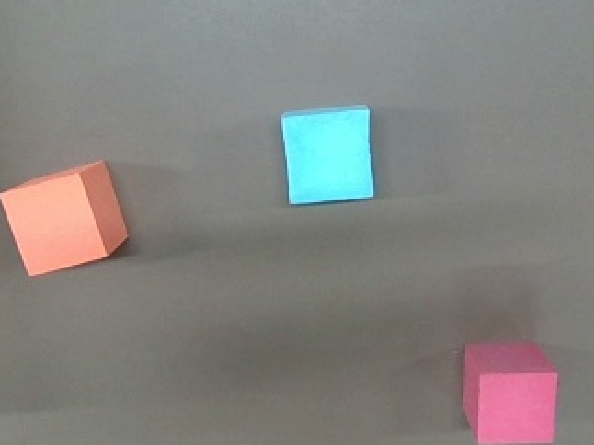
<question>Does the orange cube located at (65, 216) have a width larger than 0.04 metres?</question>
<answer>yes</answer>
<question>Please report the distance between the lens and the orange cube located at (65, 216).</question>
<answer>about 49.3 centimetres</answer>
